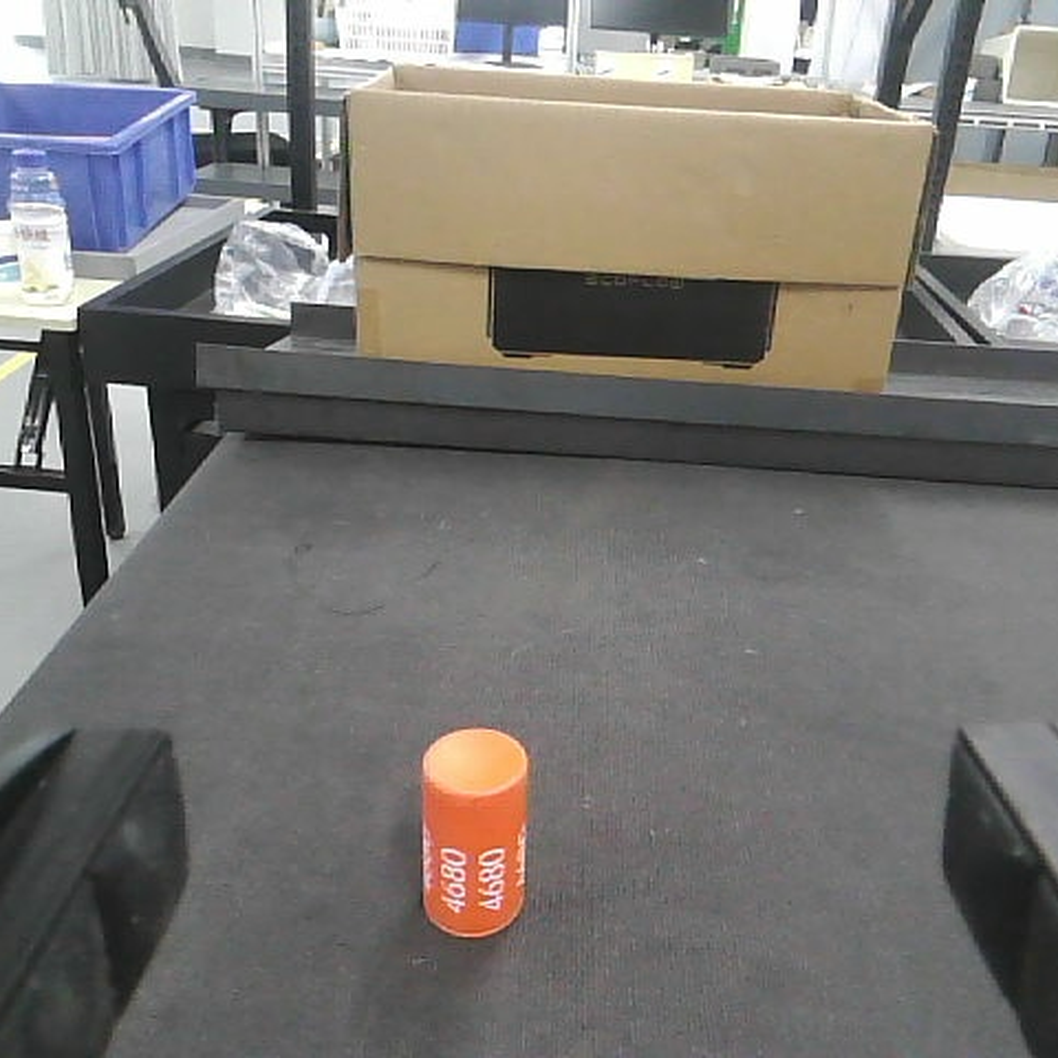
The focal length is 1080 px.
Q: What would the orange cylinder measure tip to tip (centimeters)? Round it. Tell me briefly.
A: I'd say 9 centimetres.
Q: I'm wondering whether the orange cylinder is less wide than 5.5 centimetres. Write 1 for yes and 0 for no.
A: 1
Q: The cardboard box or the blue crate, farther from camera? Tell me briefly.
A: The blue crate, I'd say.
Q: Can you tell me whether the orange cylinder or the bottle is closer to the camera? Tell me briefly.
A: The orange cylinder is closest.
